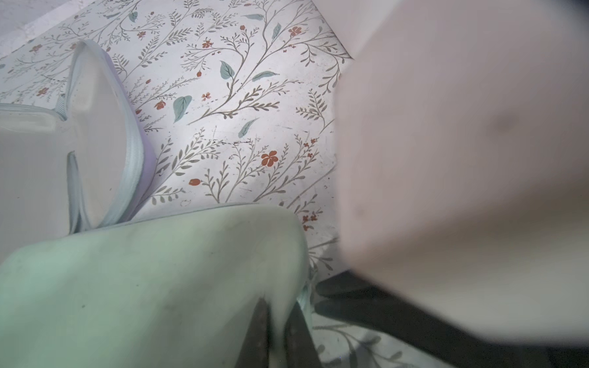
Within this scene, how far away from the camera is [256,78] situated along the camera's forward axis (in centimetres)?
20.8

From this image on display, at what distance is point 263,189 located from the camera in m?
0.157

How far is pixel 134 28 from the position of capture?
0.915ft

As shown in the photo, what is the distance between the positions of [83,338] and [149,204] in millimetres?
79

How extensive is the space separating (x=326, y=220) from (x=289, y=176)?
1.57 inches

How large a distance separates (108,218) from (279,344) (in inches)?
5.87

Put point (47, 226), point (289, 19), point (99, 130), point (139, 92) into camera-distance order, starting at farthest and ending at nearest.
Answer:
point (289, 19), point (139, 92), point (99, 130), point (47, 226)

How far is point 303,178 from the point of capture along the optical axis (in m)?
0.158

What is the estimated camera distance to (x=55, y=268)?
0.126 m

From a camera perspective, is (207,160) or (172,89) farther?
(172,89)

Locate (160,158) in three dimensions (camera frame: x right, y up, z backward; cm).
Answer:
(-11.2, 2.0, -17.8)

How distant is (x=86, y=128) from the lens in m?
0.200

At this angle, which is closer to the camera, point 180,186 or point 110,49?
point 180,186

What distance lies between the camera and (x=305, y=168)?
0.161 m

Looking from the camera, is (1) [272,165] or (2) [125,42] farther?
(2) [125,42]

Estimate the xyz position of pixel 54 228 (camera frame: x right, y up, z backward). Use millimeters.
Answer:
(-179, -31, -154)

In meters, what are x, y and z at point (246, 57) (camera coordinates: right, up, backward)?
(-0.051, 0.122, -0.224)

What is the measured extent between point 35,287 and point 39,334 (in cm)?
2.6

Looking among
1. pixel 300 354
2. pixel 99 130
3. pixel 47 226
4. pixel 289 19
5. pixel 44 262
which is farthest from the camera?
pixel 289 19

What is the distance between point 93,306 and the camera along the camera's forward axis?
0.113m

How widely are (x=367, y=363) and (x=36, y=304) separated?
17.9cm

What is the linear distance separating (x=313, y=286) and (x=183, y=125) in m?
0.166

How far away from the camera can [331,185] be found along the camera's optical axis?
0.501ft
